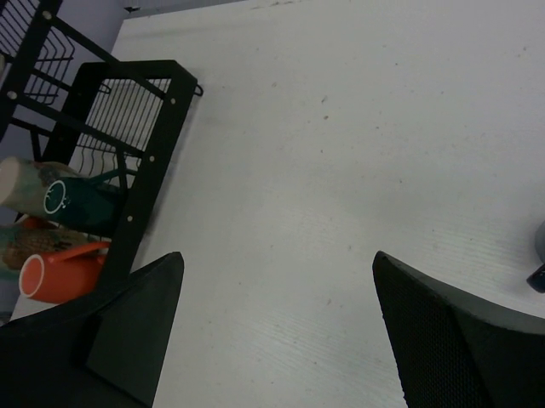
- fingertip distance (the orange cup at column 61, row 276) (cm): 42.3
